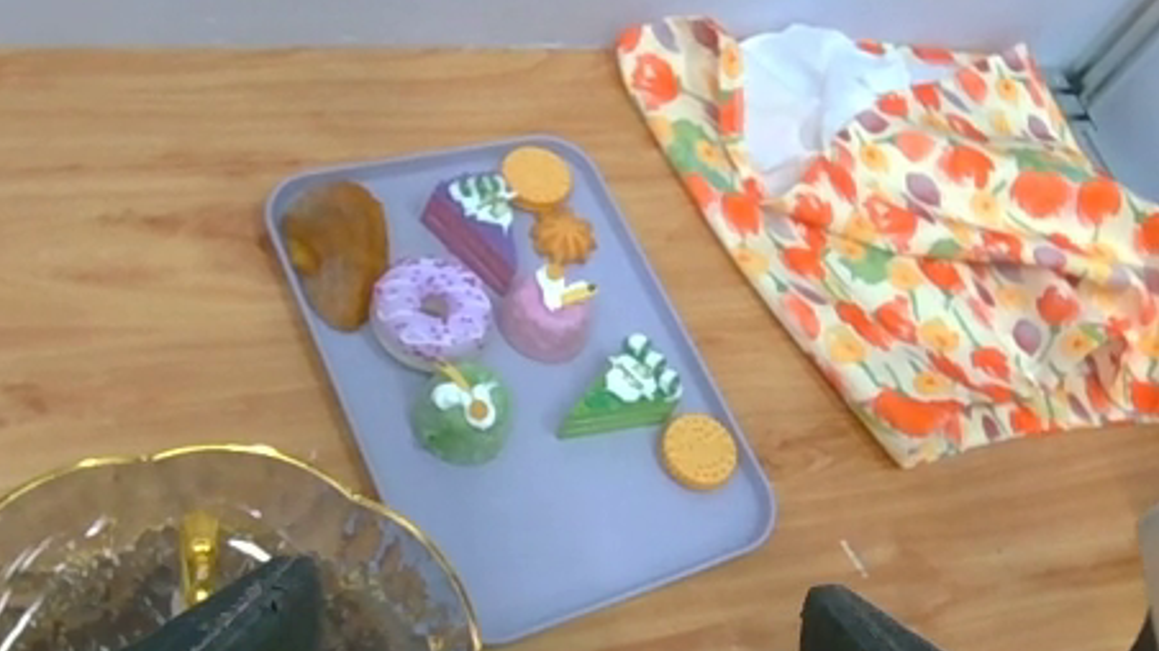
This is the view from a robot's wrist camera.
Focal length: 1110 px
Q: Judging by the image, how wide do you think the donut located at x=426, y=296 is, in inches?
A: approx. 2.6 in
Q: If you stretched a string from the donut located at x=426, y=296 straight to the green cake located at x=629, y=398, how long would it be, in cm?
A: approx. 12.8 cm
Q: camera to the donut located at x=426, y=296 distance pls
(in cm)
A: approx. 62.3 cm
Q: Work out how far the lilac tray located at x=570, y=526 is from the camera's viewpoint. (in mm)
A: approx. 614 mm
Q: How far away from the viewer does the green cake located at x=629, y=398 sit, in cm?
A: approx. 62.5 cm
